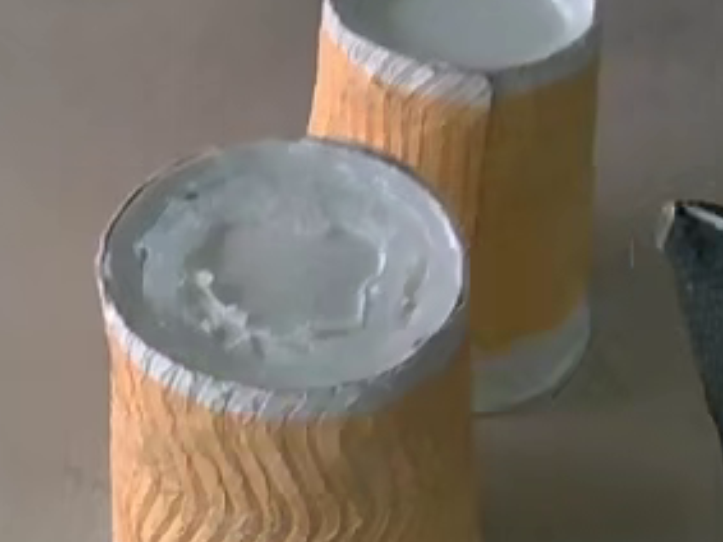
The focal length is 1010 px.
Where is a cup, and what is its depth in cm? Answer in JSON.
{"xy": [289, 441], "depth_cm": 13.8}
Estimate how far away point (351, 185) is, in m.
0.159
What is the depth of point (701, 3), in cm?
34.0
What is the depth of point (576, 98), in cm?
19.3
